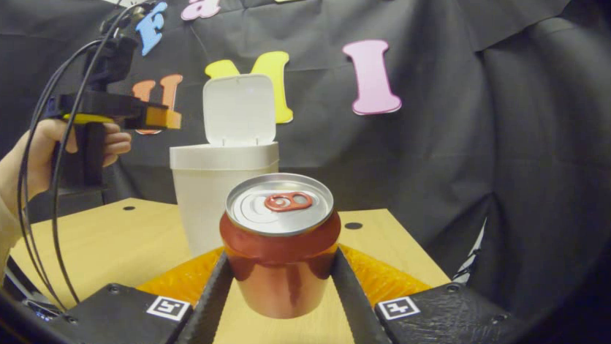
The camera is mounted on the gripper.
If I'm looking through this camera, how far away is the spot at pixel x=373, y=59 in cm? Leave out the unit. 68.1
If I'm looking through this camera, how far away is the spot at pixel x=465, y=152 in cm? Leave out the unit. 68.9
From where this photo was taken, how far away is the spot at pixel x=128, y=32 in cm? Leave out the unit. 82.3
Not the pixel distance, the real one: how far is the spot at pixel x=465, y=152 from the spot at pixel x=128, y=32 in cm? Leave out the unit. 180.6
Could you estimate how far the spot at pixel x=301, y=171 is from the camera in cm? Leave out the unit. 80.9
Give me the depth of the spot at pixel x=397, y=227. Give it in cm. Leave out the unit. 62.3
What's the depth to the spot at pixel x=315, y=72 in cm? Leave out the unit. 75.0
